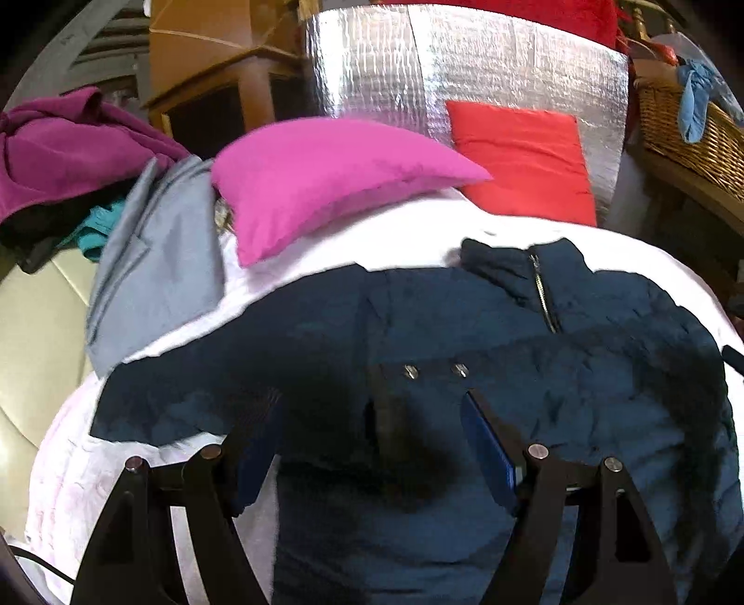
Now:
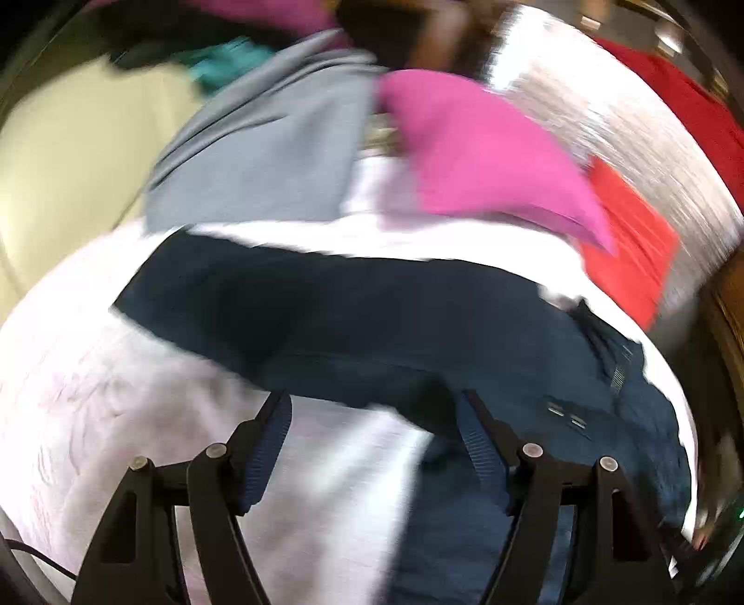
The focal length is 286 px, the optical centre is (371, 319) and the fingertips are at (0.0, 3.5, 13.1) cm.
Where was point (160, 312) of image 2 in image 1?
[118, 427]
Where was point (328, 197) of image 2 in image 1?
[203, 290]
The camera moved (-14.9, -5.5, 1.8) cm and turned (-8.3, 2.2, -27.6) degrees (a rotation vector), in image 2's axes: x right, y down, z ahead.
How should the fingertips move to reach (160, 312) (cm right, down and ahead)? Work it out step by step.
Match in image 1: (118, 427)
Lens distortion: too large to triangulate
Estimated depth ≈ 17.6 cm
Right of the camera ≈ -16.3 cm
Down from the camera ≈ -0.5 cm
Offset = (right, down, depth) − fingertips = (-16.3, -0.5, 17.6) − (0.0, 3.5, 13.1) = (-16.3, -4.0, 4.5) cm
Between the fingers? no
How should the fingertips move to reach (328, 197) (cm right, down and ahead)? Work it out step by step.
Match in image 1: (203, 290)
Lens distortion: too large to triangulate
Estimated depth ≈ 32.1 cm
Right of the camera ≈ -5.3 cm
Down from the camera ≈ -14.8 cm
Offset = (right, down, depth) − fingertips = (-5.3, -14.8, 32.1) − (0.0, 3.5, 13.1) = (-5.3, -18.3, 19.0) cm
Between the fingers? no
